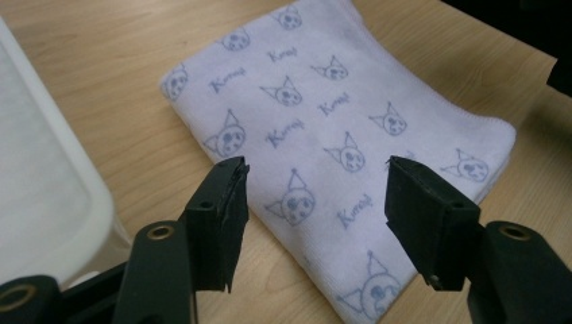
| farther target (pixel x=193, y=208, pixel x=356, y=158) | pixel x=356, y=158 |
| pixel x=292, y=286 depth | 16.0 centimetres |
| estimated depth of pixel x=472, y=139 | 20.3 centimetres |
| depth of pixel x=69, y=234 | 16.1 centimetres |
